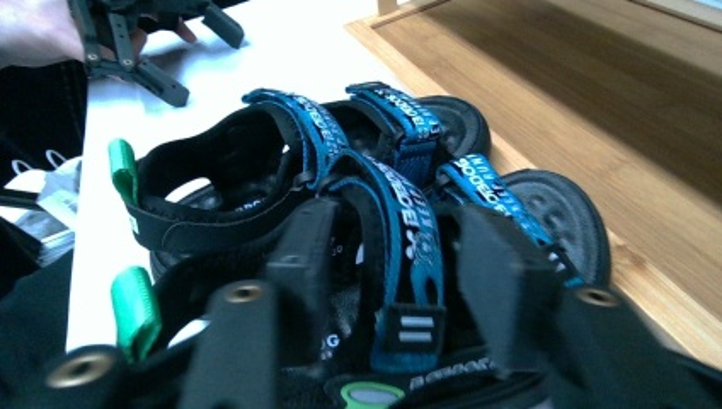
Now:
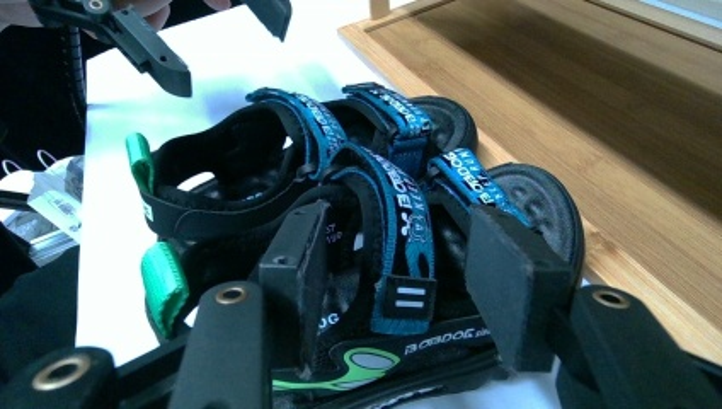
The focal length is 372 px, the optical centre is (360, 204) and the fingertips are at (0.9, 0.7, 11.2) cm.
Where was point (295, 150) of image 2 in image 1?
[292, 157]
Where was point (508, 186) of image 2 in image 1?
[525, 195]
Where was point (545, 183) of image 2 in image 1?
[566, 191]
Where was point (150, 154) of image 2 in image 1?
[135, 162]
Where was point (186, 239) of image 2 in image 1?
[177, 252]
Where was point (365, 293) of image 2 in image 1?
[364, 323]
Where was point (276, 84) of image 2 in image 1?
[274, 84]
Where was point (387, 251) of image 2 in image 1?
[390, 274]
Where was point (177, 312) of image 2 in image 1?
[150, 346]
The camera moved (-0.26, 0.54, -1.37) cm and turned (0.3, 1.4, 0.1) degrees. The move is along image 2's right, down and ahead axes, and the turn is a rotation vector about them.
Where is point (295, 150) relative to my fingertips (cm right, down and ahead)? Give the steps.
Match in image 1: (292, 157)
Lens distortion: small
With the camera's turn undone = (292, 157) rotated by (-0.3, -1.4, -0.1) degrees = (283, 159)
Shift in x = 283 - 295 = -12 px
Pixels from centre = 283 - 360 = -77 px
Depth = (focal length × move right - pixels from centre × move ahead) / shift = (372 × (-0.26) - (-77) × (-1.37)) / (-12) = (-96.72 - 105.49) / (-12) = -202.21 / (-12) = 16.9 cm
Right of the camera = (x - centre x) × depth / focal length = (295 - 360) × 16.9 / 372 = -3.0 cm
Down from the camera = (y - centre y) × depth / focal length = (150 - 204) × 16.9 / 372 = -2.5 cm
Offset = (right, down, depth) - fingertips = (-3.0, -2.5, 16.9) - (0.9, 0.7, 11.2) = (-3.9, -3.2, 5.7) cm
Between the fingers? no
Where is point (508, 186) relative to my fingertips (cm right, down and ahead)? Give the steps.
Match in image 1: (525, 195)
Lens distortion: small
With the camera's turn undone = (525, 195) rotated by (-0.3, -1.4, -0.1) degrees = (514, 197)
Shift in y = 197 - 186 = 11 px
Pixels from centre = 197 - 204 = -7 px
Depth = (focal length × move down - pixels from centre × move ahead) / shift = (372 × 0.54 - (-7) × (-1.37)) / 11 = (200.88 - 9.59) / 11 = 191.29 / 11 = 17.4 cm
Right of the camera = (x - centre x) × depth / focal length = (508 - 360) × 17.4 / 372 = 6.9 cm
Down from the camera = (y - centre y) × depth / focal length = (186 - 204) × 17.4 / 372 = -0.8 cm
Offset = (right, down, depth) - fingertips = (6.9, -0.8, 17.4) - (0.9, 0.7, 11.2) = (6.0, -1.5, 6.2) cm
Between the fingers? no
